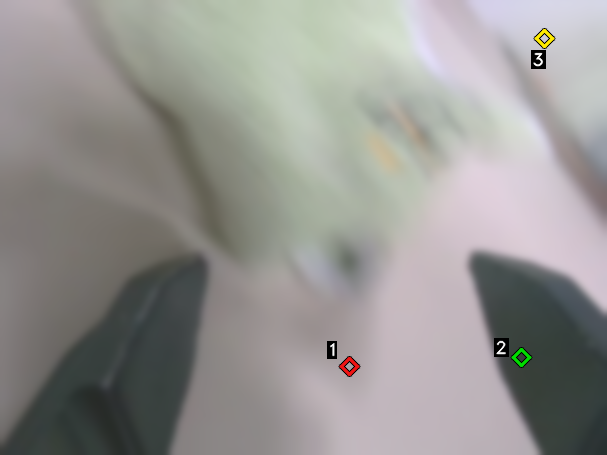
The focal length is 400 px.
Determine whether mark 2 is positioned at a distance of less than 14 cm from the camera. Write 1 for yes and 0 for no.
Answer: 1
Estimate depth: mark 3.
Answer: Looks like 91.1 cm.
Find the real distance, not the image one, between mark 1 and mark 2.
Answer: About 5.2 cm, straight-line.
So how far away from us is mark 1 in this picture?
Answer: Roughly 11.9 cm from the viewpoint.
